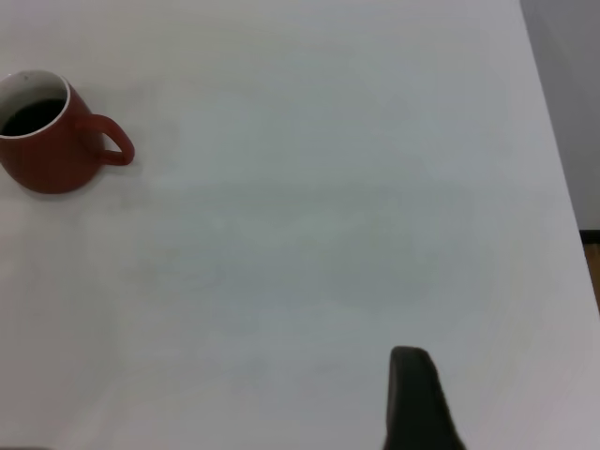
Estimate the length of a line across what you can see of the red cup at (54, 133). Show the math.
Physical size ≈ 9.9 cm
Opposite edges: (16, 179), (83, 100)
Size in pixels = √((83 - 16)² + (179 - 100)²) = 104 px
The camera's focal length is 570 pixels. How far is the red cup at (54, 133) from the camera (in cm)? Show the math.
Depth = focal length × physical size / size in pixels = 570 × 9.9 / 104 = 54.3 cm
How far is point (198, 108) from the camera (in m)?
0.623
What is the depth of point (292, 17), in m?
0.693
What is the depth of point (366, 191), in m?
0.572
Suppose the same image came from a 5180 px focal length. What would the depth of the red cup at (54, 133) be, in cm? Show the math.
Depth = focal length × physical size / size in pixels = 5180 × 9.9 / 104 = 493.1 cm
